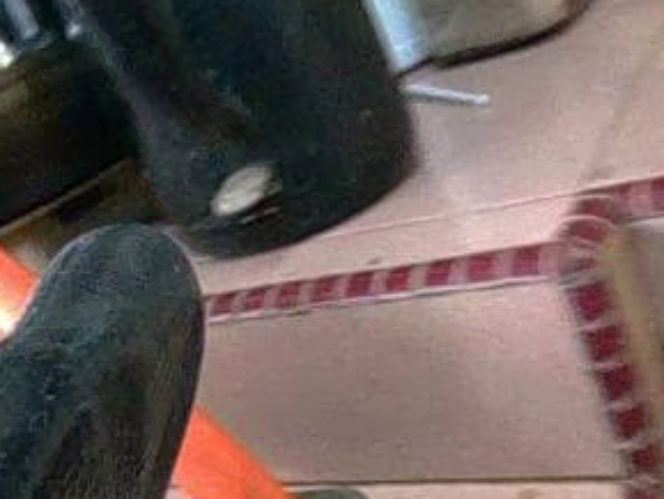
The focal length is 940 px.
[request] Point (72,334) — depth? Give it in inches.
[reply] 3.1 inches
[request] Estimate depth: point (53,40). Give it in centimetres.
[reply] 51.9 centimetres
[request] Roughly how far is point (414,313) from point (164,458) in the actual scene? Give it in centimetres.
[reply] 29.1 centimetres
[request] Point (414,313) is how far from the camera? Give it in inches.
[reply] 15.0 inches
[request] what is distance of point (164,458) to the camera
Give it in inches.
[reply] 3.7 inches
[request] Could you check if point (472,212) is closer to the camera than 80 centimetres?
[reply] yes
